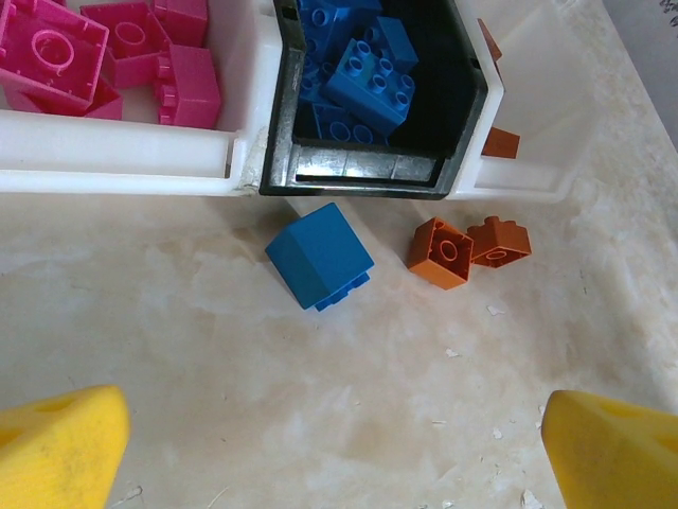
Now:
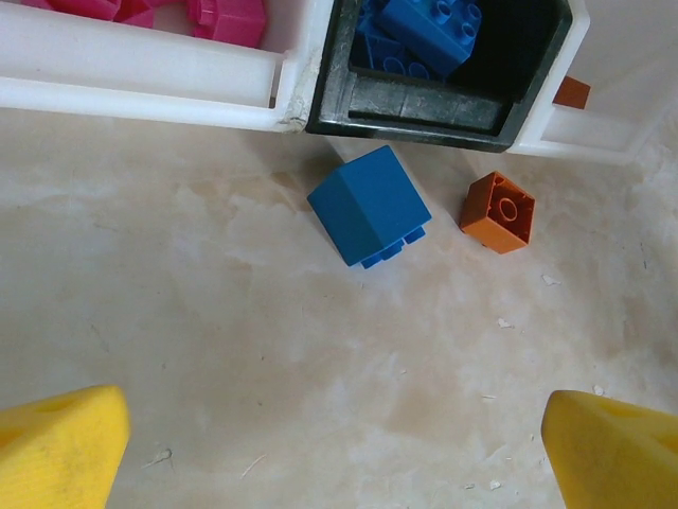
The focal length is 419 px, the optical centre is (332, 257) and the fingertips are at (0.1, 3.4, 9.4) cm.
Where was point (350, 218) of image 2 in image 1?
[301, 269]
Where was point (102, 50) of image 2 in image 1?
[76, 141]
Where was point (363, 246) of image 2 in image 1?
[315, 292]
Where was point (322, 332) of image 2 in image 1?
[281, 371]
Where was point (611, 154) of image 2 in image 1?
[542, 194]
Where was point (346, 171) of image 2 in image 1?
[296, 228]
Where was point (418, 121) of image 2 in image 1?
[361, 179]
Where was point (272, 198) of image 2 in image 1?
[233, 252]
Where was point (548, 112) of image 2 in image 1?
[478, 164]
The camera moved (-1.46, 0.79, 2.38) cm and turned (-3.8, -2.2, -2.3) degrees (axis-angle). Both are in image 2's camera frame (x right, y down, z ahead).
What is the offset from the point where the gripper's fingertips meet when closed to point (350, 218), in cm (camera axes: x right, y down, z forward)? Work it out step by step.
Same point in image 1: (301, 269)
Lens distortion: small
Without the rotation = (301, 269) rotated by (3.8, 2.2, 2.3) degrees = (317, 240)
Parallax in x = 317 - 350 = -33 px
Pixels from centre = 317 - 332 = -15 px
Depth = (focal length * move right - pixels from centre * move ahead) / parallax = (419 * (-1.46) - (-15) * 2.38) / (-33) = (-611.74 - (-35.7)) / (-33) = -576.04 / (-33) = 17.5 cm
Right of the camera = (x - centre x) * depth / focal length = (350 - 332) * 17.5 / 419 = 0.8 cm
Down from the camera = (y - centre y) * depth / focal length = (218 - 257) * 17.5 / 419 = -1.6 cm
From the fingertips = (right, down, depth) - fingertips = (0.8, -1.6, 17.5) - (0.1, 3.4, 9.4) = (0.7, -5.0, 8.1) cm
Is that point where the fingertips would close? no
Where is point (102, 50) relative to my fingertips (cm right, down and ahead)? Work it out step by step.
Same point in image 1: (76, 141)
Lens distortion: small
Without the rotation = (76, 141) rotated by (3.8, 2.2, 2.3) degrees = (98, 104)
Parallax in y = 104 - 50 = 54 px
Pixels from centre = 104 - 257 = -153 px
Depth = (focal length * move down - pixels from centre * move ahead) / parallax = (419 * 0.79 - (-153) * 2.38) / 54 = (331.01 - (-364.14)) / 54 = 695.15 / 54 = 12.9 cm
Right of the camera ≈ -7.2 cm
Down from the camera ≈ -6.5 cm
From the fingertips = (right, down, depth) - fingertips = (-7.2, -6.5, 12.9) - (0.1, 3.4, 9.4) = (-7.3, -9.9, 3.5) cm
Is that point where the fingertips would close? no
